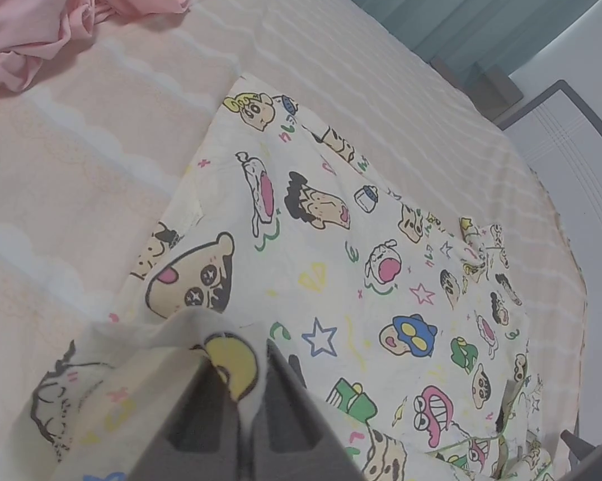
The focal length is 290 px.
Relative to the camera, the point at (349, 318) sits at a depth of 20 cm.
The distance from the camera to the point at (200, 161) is 17 cm.
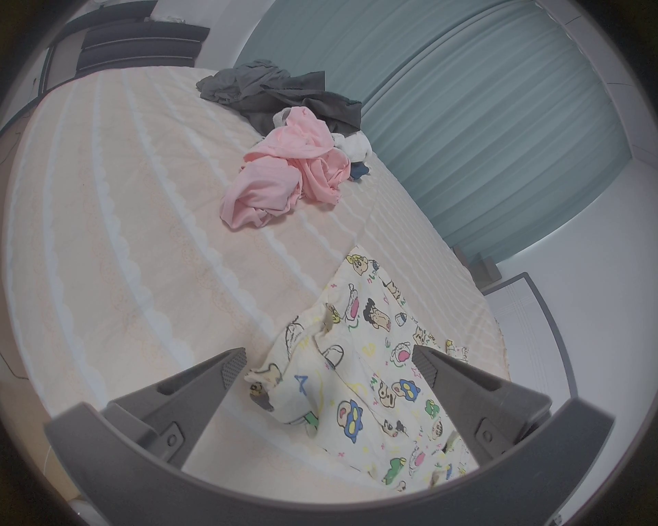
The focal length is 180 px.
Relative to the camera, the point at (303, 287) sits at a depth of 22 cm.
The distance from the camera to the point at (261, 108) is 30 cm.
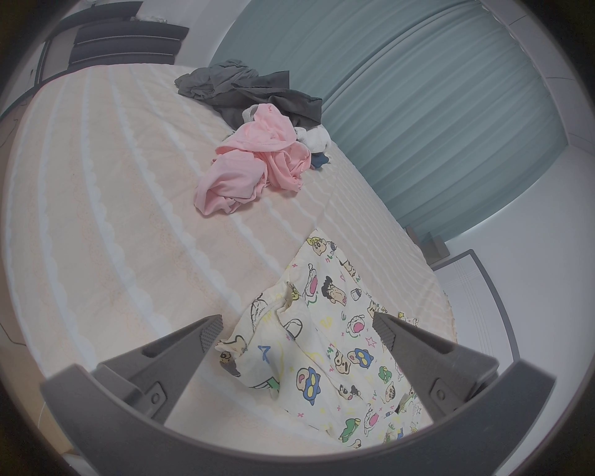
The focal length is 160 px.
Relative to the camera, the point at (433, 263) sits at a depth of 116 cm.
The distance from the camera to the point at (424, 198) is 119 cm.
